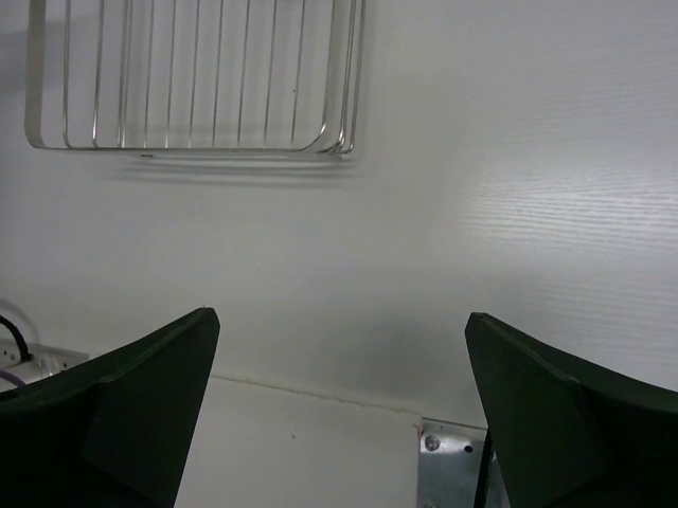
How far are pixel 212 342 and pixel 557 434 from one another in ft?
0.355

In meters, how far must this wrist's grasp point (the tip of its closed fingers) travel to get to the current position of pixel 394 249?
0.223

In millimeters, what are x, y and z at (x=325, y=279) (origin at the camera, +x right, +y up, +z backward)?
(-20, -19, -390)

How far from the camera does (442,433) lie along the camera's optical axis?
0.345 metres

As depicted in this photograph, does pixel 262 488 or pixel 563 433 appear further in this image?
pixel 262 488

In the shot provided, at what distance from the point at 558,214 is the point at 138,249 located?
43.1 cm

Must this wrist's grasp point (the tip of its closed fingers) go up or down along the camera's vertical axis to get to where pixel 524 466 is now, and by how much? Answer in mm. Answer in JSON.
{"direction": "down", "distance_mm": 29}

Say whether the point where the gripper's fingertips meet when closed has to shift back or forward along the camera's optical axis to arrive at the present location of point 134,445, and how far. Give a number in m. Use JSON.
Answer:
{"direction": "back", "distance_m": 0.058}

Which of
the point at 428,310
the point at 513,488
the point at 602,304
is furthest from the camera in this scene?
the point at 428,310

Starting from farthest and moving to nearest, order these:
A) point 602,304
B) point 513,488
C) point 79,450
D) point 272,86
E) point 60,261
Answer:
point 60,261 → point 272,86 → point 602,304 → point 513,488 → point 79,450

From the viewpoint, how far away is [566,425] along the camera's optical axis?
82 millimetres

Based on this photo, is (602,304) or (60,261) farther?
(60,261)

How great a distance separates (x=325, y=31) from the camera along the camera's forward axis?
0.379 m

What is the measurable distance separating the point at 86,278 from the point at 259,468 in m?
0.310

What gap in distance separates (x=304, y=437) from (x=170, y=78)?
400mm

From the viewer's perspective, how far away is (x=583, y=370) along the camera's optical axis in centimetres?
8.9

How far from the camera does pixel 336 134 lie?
1.243 feet

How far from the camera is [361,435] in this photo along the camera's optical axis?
14.87 inches

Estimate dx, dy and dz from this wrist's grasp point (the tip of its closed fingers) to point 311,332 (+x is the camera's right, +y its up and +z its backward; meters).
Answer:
(-0.030, -0.048, -0.248)

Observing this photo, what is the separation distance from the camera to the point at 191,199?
44.4cm

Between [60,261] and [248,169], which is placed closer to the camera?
[248,169]

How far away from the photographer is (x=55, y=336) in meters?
0.529

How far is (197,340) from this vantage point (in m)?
0.129

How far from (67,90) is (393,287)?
1.549 ft

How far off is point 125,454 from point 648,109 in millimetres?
366

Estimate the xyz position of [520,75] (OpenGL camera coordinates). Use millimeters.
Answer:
(136, 144, -324)

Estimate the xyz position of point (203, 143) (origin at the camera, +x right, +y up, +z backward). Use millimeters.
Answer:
(-149, 121, -434)
